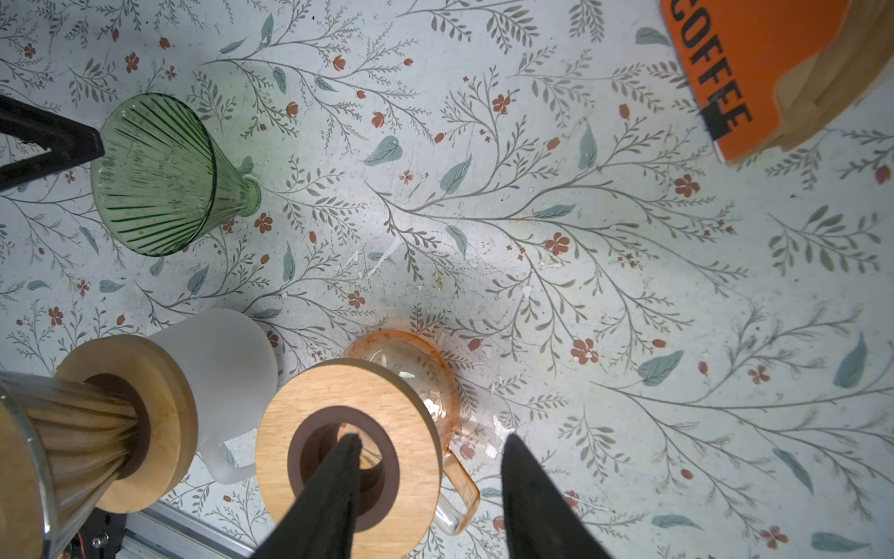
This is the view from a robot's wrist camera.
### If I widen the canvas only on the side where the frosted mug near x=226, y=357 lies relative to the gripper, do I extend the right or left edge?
Left.

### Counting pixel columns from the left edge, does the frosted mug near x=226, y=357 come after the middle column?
No.

